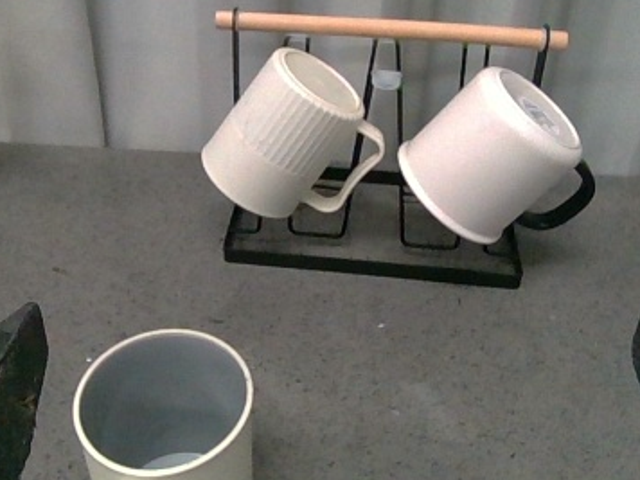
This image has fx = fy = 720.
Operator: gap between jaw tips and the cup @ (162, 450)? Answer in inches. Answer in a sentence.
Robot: The distance from the fingertips to the cup @ (162, 450) is 13.3 in.
